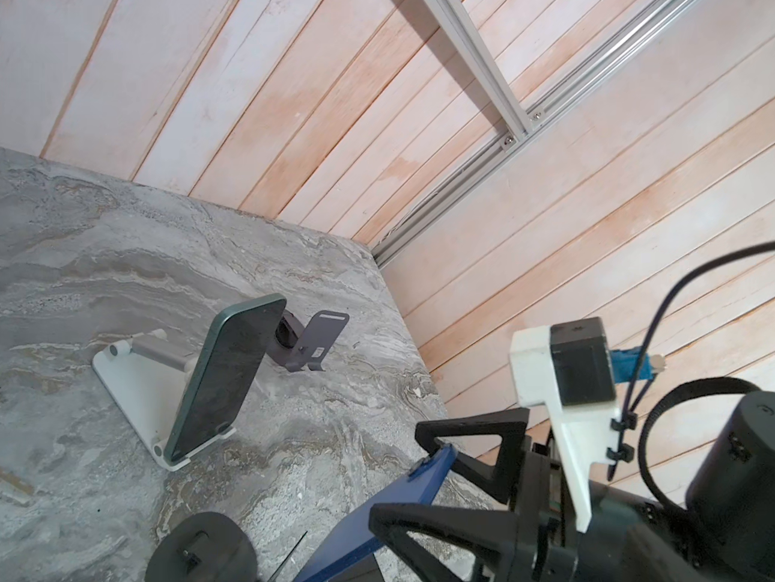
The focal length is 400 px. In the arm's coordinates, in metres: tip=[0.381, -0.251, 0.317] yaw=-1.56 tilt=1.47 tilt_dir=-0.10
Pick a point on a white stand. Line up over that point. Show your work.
White stand: pixel (142, 367)
Going straight down, the gripper lands: below the picture
Error right in the picture: about -0.068 m
Error up in the picture: about 0.228 m
Picture right, in the arm's axes = (cos(yaw), sin(yaw)) = (cos(-1.56), sin(-1.56)) = (0.011, -1.000)
Picture up, in the arm's axes = (-sin(yaw), cos(yaw)) = (1.000, 0.011)
Move = error right * picture right + error up * picture up = -0.068 * (0.011, -1.000) + 0.228 * (1.000, 0.011) = (0.227, 0.071) m
Target = tip + move = (0.381, -0.251) + (0.227, 0.071) = (0.608, -0.180) m
Distance to move = sqrt(0.227^2 + 0.071^2) = 0.238 m
Lined up before moving (within 0.02 m)? 0.238 >= 0.02, so no
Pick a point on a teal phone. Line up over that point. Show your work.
Teal phone: pixel (242, 329)
Going straight down, the gripper lands: below the picture
Error right in the picture: about -0.034 m
Error up in the picture: about 0.198 m
Picture right, in the arm's axes = (cos(yaw), sin(yaw)) = (cos(-1.56), sin(-1.56)) = (0.011, -1.000)
Picture up, in the arm's axes = (-sin(yaw), cos(yaw)) = (1.000, 0.011)
Move = error right * picture right + error up * picture up = -0.034 * (0.011, -1.000) + 0.198 * (1.000, 0.011) = (0.198, 0.036) m
Target = tip + move = (0.381, -0.251) + (0.198, 0.036) = (0.579, -0.215) m
Distance to move = sqrt(0.198^2 + 0.036^2) = 0.201 m
Lined up before moving (within 0.02 m)? 0.201 >= 0.02, so no
